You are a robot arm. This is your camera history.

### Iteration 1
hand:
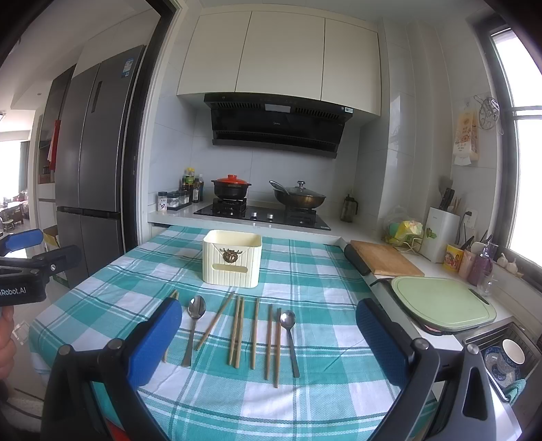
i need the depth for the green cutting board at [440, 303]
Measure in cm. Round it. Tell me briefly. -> Around 41 cm.

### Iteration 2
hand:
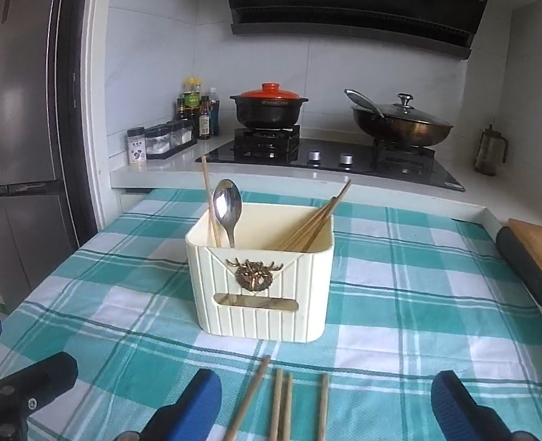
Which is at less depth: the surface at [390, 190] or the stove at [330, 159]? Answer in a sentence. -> That's the surface at [390, 190].
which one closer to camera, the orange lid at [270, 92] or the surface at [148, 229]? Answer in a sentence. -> I'd say the surface at [148, 229].
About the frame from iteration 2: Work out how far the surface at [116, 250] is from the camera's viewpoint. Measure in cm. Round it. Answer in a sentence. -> It's about 59 cm away.
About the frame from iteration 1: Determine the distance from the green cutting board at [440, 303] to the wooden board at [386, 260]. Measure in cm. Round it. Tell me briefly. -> Around 28 cm, point to point.

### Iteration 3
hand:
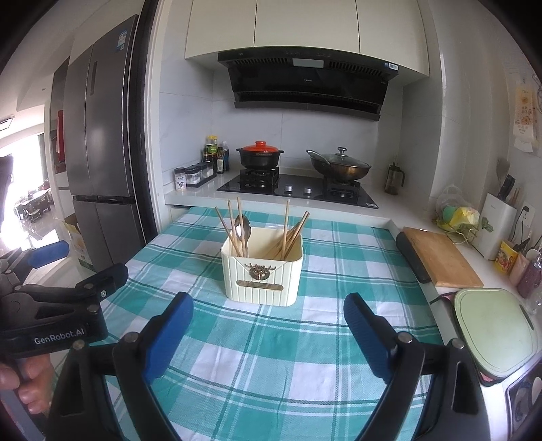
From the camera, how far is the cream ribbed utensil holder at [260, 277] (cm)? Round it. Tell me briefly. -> Estimated at 40 cm.
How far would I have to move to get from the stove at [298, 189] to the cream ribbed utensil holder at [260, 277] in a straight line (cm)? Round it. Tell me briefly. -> Best guess: 69 cm.
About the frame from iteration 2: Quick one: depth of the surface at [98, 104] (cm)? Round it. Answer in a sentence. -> It's roughly 79 cm from the lens.
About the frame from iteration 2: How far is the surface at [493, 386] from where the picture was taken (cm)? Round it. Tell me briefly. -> Roughly 28 cm from the viewpoint.
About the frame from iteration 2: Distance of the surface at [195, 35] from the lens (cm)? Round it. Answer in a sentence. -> It's about 124 cm away.
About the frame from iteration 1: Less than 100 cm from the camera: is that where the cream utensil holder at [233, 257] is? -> yes
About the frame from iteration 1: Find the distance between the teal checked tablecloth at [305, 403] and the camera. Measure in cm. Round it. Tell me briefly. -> Maybe 23 cm.
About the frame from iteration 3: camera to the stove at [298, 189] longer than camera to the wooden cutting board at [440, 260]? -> yes
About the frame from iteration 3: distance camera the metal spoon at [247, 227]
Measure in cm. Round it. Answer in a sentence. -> The depth is 49 cm.
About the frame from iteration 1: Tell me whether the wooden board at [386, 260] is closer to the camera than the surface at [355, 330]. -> no
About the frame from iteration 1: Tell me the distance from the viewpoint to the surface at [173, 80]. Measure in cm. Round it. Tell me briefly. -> 97 cm from the camera.
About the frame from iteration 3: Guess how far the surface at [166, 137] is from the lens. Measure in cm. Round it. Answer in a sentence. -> I'd say 84 cm.
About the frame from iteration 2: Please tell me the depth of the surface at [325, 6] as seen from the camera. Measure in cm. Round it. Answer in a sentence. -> I'd say 97 cm.
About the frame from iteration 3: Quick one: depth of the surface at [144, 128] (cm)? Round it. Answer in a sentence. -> It's roughly 70 cm from the lens.
